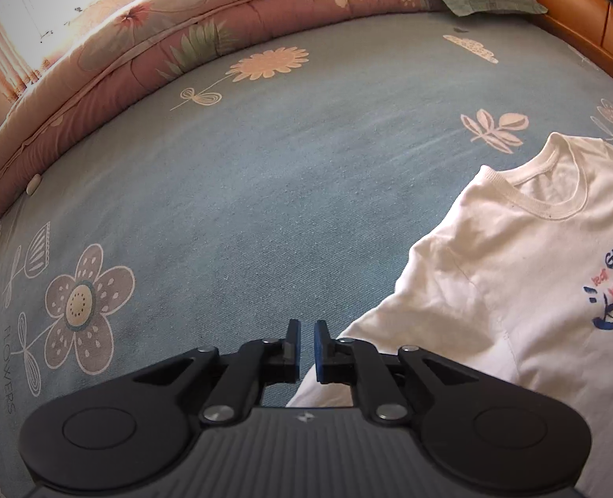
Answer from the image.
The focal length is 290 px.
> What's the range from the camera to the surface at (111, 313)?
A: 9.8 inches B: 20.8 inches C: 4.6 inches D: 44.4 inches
A
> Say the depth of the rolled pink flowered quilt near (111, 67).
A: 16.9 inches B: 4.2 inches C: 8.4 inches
A
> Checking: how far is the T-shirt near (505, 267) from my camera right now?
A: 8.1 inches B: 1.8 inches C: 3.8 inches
A
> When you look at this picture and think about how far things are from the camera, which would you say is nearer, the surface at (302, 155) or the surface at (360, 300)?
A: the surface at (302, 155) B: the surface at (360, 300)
B
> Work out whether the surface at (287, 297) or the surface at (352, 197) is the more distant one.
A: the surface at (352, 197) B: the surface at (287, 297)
A
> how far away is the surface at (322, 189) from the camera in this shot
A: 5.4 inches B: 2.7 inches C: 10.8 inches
C
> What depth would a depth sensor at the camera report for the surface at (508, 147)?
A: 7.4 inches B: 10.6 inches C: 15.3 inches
B
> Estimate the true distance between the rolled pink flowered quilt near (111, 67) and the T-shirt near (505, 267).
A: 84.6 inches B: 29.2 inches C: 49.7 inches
B
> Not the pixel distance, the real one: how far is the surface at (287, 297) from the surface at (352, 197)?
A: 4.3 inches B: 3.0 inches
A
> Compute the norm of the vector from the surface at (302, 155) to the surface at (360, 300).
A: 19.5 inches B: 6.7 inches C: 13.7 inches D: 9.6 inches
B
